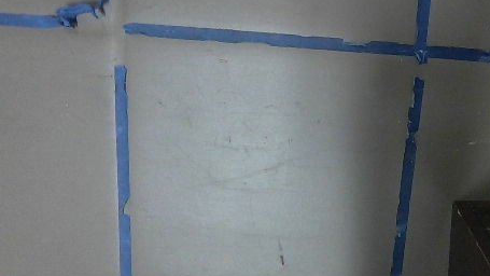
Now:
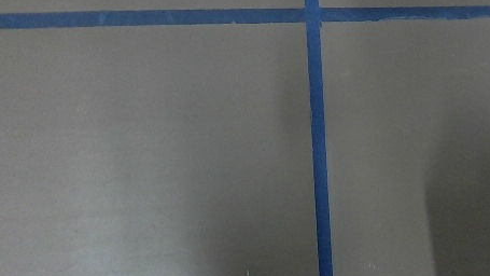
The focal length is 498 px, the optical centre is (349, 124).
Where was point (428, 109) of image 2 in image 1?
out of view
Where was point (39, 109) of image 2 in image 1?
out of view
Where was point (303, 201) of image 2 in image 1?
out of view
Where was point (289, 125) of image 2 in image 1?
out of view
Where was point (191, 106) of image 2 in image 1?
out of view
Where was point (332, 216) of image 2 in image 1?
out of view
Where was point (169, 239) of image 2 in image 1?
out of view
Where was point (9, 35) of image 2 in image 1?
out of view
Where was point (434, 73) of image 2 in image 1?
out of view
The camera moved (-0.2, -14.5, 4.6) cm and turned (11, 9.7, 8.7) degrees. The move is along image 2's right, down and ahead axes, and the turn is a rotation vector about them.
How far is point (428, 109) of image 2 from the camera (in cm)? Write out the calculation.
In image 1: out of view, so can't triangulate
Estimated depth ≈ 37.1 cm
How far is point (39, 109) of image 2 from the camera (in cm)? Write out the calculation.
In image 1: out of view, so can't triangulate
Estimated depth ≈ 32.0 cm
